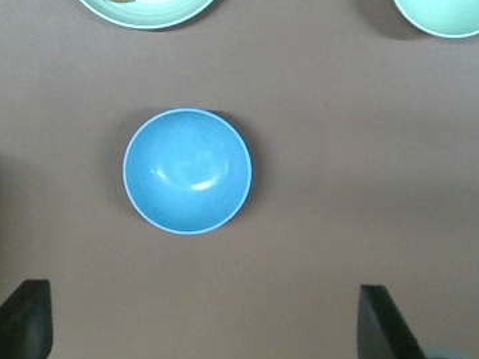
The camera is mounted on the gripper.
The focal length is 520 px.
Is the blue bowl located at <187, 164> sitting left or right of the fingertips? Answer: left
